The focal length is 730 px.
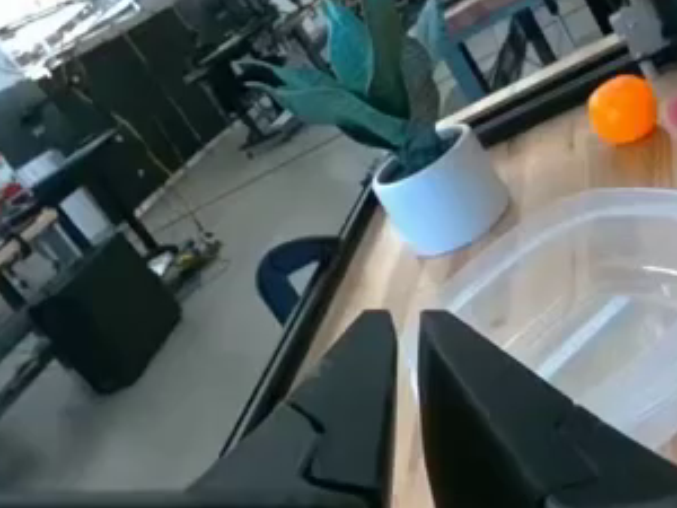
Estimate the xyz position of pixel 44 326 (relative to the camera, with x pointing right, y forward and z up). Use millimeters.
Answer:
(-1418, 3554, -344)

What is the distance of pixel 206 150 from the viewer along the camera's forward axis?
5100 millimetres

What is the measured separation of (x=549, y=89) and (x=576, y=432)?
0.739 meters

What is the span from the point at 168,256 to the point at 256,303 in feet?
3.755

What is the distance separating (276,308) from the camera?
0.718 m

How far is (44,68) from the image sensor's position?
181.15 inches

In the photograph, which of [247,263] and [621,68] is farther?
[247,263]

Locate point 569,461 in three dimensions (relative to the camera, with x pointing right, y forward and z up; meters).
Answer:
(0.020, 0.064, -0.018)

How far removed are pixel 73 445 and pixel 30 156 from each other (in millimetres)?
1841

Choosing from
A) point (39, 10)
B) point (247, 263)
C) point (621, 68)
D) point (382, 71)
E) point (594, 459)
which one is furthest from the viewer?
point (39, 10)

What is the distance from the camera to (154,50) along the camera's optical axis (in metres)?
4.868

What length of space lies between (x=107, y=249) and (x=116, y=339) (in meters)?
0.499

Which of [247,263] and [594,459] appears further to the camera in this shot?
[247,263]

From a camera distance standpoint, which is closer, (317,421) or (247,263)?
(317,421)

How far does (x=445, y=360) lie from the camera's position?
0.287 ft

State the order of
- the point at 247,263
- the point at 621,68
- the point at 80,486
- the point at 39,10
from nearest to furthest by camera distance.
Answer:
1. the point at 621,68
2. the point at 80,486
3. the point at 247,263
4. the point at 39,10

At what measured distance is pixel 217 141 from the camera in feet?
16.945

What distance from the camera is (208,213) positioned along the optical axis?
5004 millimetres

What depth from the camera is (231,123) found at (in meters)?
5.169

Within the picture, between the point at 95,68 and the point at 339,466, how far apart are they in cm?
499.5

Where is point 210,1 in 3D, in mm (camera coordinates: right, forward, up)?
(-878, 4967, 1742)

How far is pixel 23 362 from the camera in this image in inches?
149.38

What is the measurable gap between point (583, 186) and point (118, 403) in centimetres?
329.3
